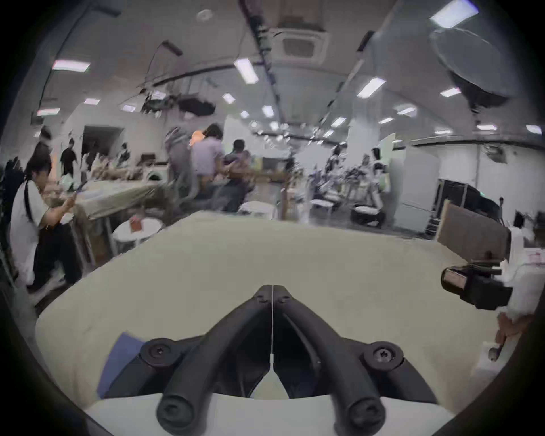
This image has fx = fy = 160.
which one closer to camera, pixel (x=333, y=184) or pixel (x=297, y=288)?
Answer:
pixel (x=297, y=288)
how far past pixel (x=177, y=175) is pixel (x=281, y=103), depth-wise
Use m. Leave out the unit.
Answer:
4.40
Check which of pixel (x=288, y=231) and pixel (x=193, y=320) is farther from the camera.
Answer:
pixel (x=288, y=231)
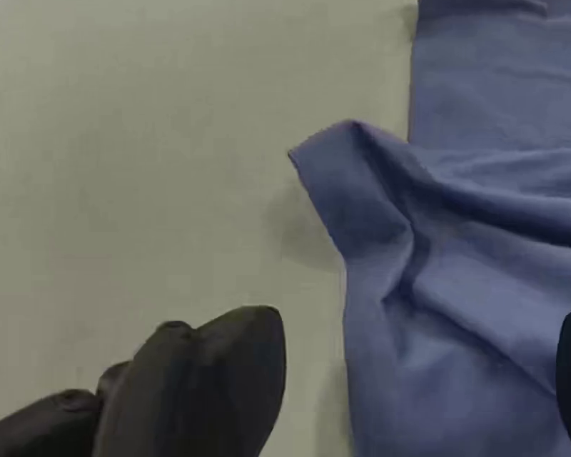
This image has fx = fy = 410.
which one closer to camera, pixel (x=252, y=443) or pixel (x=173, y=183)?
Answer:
pixel (x=252, y=443)
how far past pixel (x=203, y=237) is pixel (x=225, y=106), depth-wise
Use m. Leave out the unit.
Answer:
0.05
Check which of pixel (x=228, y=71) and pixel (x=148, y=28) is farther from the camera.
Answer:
pixel (x=148, y=28)
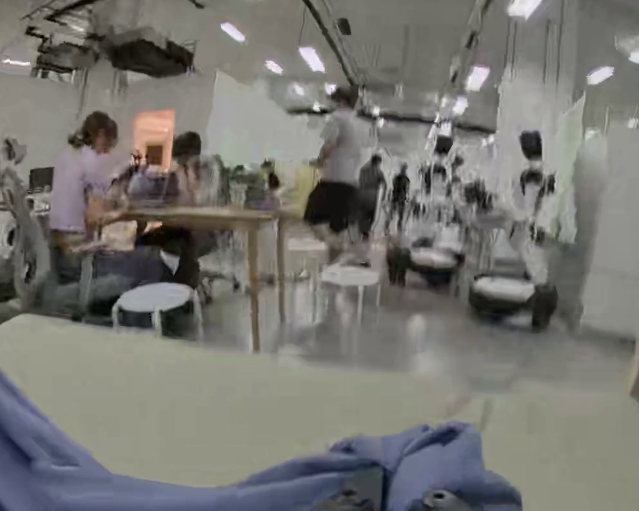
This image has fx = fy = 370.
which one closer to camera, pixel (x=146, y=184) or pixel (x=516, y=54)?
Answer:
pixel (x=146, y=184)
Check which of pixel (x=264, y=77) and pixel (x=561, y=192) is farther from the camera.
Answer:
pixel (x=264, y=77)
